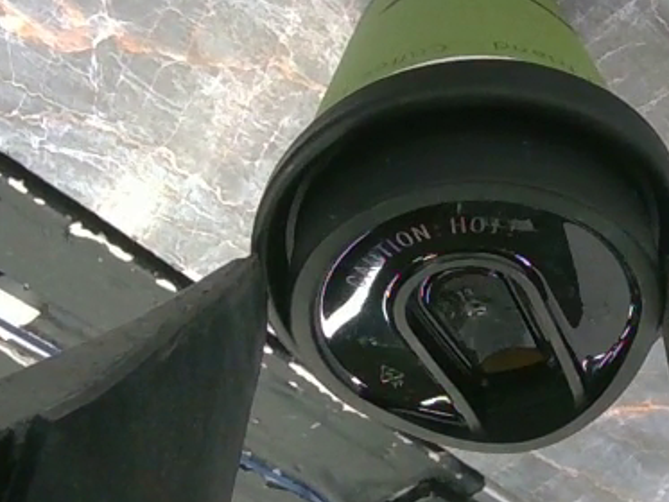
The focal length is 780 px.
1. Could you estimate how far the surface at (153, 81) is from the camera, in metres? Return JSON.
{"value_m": 0.258}
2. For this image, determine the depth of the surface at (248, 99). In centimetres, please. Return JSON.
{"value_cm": 25.9}
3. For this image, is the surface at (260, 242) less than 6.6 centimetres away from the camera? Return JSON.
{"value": false}
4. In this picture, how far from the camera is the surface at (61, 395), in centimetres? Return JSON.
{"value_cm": 8.9}
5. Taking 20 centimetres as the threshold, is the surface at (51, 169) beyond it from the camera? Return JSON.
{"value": true}
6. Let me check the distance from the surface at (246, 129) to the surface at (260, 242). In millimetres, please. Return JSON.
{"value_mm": 124}
